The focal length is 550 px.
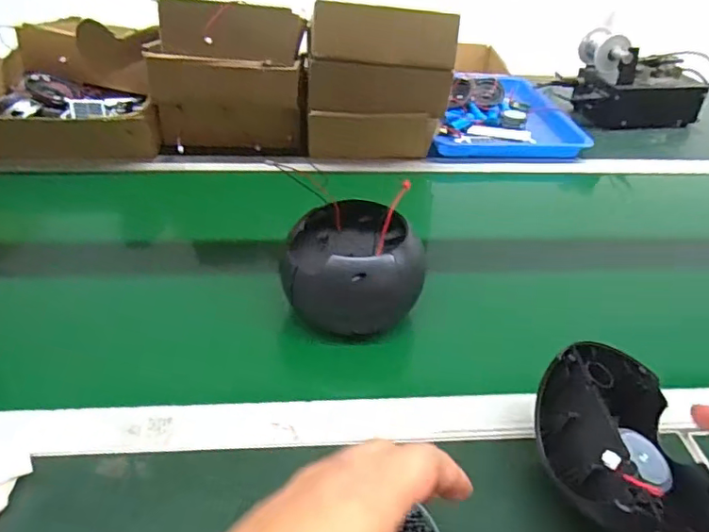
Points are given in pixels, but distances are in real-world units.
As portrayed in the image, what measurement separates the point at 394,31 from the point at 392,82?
0.204 ft

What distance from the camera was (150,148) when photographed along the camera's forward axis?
0.737 m

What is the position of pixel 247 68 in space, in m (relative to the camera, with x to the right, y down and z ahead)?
(-0.134, -0.247, 0.685)

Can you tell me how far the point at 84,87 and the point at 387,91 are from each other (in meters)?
0.464

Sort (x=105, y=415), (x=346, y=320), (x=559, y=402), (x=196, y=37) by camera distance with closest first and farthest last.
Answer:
(x=559, y=402) → (x=105, y=415) → (x=346, y=320) → (x=196, y=37)

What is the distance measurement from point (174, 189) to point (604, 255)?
80.6 cm

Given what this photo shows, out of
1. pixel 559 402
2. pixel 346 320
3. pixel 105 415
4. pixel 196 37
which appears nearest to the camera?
pixel 559 402

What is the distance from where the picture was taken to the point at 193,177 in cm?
79.6

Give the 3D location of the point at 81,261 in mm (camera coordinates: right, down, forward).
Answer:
(-423, -7, 847)

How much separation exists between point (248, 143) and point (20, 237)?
371 mm

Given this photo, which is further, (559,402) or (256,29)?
(256,29)

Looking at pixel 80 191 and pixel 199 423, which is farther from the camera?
pixel 80 191

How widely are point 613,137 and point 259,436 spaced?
74.4cm

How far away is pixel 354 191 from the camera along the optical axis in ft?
2.531

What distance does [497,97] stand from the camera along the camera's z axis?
92.0 centimetres

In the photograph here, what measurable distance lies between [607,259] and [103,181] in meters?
0.912

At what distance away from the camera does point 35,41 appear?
2.590ft

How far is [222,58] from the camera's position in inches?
26.36

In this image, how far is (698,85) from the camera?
2.985ft

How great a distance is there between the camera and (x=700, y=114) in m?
0.926

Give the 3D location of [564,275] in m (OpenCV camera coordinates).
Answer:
(0.436, 0.021, 1.135)

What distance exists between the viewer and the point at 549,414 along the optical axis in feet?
1.212

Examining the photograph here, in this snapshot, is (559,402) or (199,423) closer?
(559,402)
